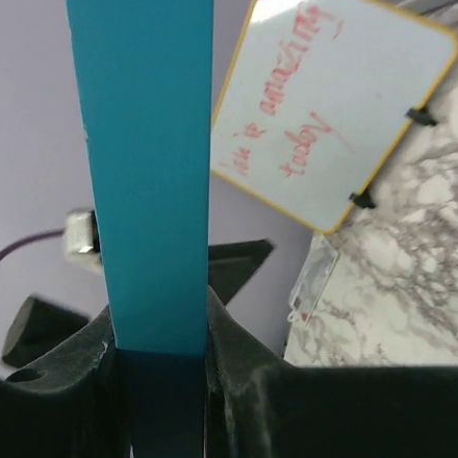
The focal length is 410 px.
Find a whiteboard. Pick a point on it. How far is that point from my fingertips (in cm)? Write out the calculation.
Where the fingertips would meet: at (175, 290), depth ~ 14.9 cm
Whiteboard: at (332, 62), depth ~ 57.5 cm
Ahead = object depth - fingertip depth = 57.5 - 14.9 = 42.6 cm
Right of the fingertips ~ 20.6 cm
Down from the fingertips ~ -26.7 cm
Total distance = sqrt(ahead**2 + right**2 + down**2) = sqrt(42.6**2 + 20.6**2 + (-26.7)**2) = 54.3 cm
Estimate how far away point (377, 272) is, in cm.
62.5
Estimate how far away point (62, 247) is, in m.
0.763
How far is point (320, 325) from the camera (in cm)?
75.3
